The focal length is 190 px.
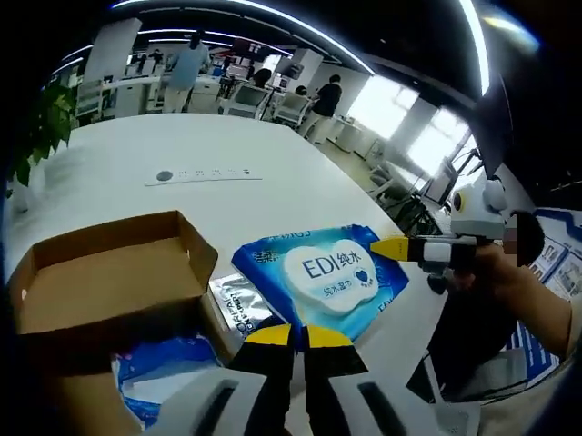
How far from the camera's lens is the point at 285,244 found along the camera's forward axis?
162 millimetres

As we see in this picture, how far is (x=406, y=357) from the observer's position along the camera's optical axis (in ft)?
0.91

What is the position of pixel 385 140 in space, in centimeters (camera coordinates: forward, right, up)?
(382.5, 202.6, 229.7)

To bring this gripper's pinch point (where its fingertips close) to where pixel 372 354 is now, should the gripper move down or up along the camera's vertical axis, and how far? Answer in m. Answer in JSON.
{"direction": "down", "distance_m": 0.148}

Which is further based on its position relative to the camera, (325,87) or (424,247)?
(325,87)

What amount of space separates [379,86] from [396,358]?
5.50 metres

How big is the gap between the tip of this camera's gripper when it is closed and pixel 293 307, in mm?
4

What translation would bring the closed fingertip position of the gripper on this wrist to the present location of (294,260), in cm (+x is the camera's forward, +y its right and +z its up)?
(2.9, -0.2, 3.1)

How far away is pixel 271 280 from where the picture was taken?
5.22 inches

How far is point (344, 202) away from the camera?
1.918 ft

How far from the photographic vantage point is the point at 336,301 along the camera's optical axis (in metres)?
0.14

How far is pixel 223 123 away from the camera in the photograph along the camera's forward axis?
672 mm

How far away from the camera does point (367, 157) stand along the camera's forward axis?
13.889ft

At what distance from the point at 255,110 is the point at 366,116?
10.867 feet

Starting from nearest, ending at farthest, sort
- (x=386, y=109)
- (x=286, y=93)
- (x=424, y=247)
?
(x=424, y=247) → (x=286, y=93) → (x=386, y=109)

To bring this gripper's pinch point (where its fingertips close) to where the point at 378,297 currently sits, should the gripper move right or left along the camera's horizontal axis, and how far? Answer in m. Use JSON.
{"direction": "right", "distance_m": 0.079}

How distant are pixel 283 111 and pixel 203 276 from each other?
10.391 ft

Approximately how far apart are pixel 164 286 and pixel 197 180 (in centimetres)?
30.6

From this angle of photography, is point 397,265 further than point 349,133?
No

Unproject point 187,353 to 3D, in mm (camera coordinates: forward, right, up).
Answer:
(131, -104, -109)

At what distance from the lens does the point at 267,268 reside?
0.14 meters

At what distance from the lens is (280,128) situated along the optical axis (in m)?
0.92

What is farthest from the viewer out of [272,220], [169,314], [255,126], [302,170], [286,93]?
[286,93]

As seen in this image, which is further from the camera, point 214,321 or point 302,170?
point 302,170

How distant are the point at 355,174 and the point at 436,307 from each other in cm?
316.4

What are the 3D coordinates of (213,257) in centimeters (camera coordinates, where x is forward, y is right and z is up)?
(15.0, -7.3, -1.8)

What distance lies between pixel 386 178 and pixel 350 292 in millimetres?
2361
